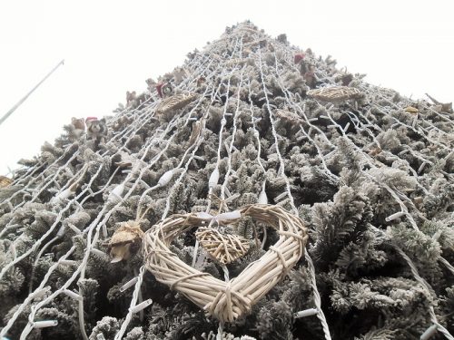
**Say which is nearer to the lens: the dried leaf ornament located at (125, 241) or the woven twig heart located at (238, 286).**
The woven twig heart is the nearer one.

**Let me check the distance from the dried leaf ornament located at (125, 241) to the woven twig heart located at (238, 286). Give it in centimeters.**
Somewhere around 31.7 centimeters.

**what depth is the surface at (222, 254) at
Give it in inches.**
37.6 inches or so.

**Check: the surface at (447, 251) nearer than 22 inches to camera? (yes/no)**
No.

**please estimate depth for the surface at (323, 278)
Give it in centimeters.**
Close to 91.4 centimeters.

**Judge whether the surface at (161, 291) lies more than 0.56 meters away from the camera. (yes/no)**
Yes.

